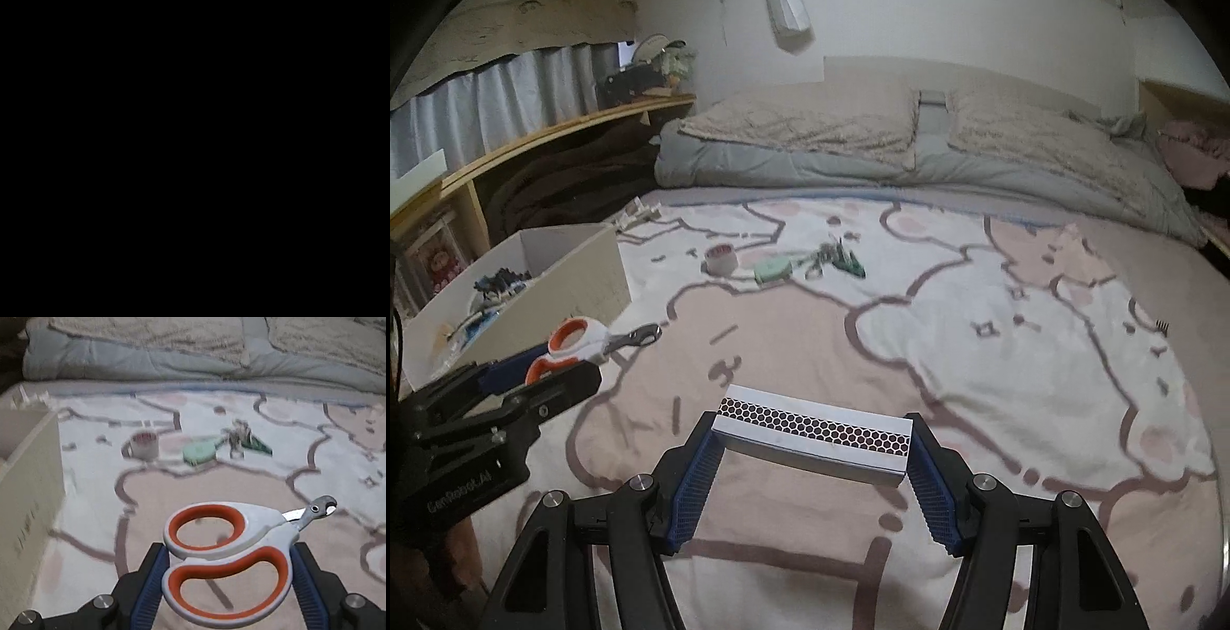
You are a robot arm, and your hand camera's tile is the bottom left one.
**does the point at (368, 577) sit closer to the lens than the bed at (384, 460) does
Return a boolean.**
True

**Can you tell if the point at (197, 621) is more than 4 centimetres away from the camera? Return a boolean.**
True

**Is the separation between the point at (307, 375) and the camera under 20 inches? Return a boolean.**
False

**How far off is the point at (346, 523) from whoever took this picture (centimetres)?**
Approx. 27.9 centimetres.

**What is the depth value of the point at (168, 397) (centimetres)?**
Approx. 55.5 centimetres.

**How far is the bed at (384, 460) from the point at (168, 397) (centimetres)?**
Approx. 44.7 centimetres.

